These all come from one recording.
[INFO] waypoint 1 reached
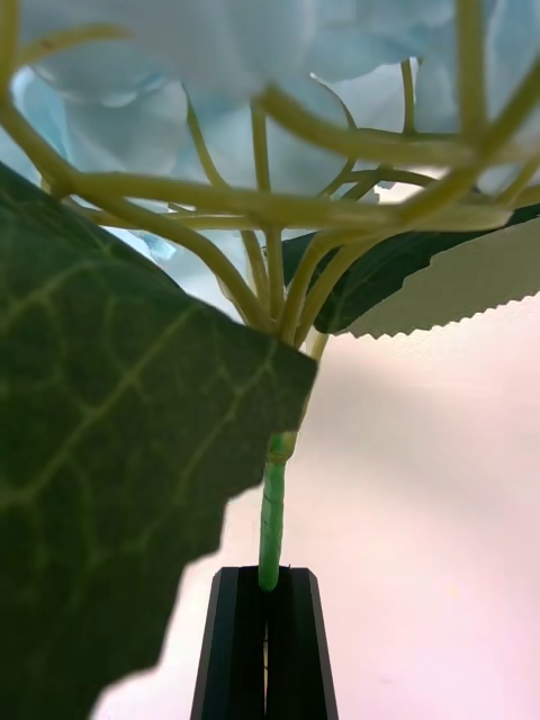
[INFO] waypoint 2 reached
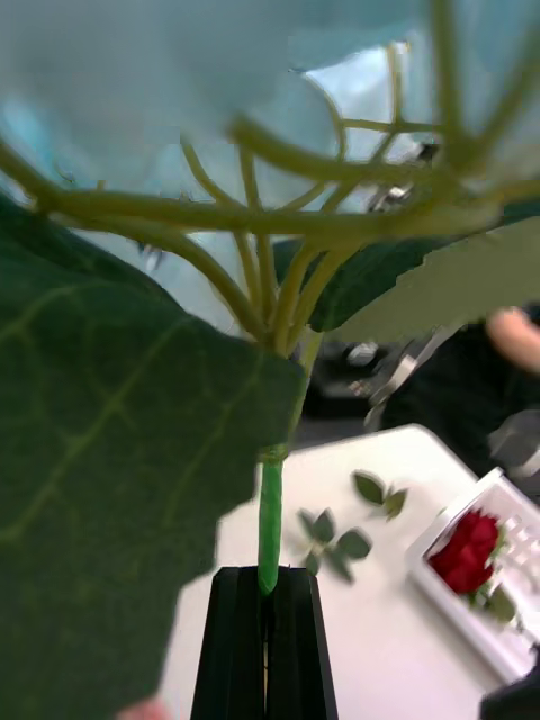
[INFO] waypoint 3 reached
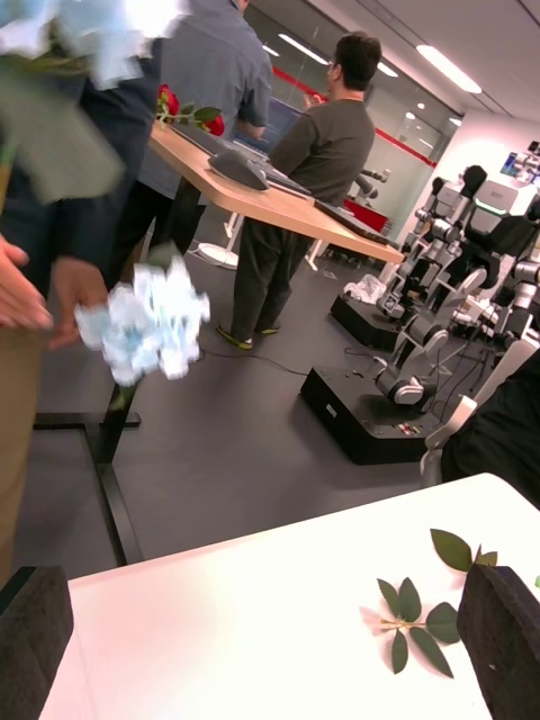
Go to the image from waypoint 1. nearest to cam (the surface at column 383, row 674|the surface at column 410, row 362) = surface at column 410, row 362
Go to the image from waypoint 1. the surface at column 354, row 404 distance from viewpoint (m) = 0.347
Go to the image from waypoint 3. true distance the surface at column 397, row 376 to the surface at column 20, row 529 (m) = 1.844
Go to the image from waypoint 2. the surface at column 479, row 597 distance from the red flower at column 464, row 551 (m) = 0.073
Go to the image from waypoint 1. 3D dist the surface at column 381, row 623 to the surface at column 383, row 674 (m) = 0.052
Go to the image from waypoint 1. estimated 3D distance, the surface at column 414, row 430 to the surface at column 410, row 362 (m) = 0.055
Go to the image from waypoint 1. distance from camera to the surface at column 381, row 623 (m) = 0.381
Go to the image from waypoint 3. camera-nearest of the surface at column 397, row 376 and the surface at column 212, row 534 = surface at column 212, row 534
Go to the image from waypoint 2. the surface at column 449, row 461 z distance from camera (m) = 1.010
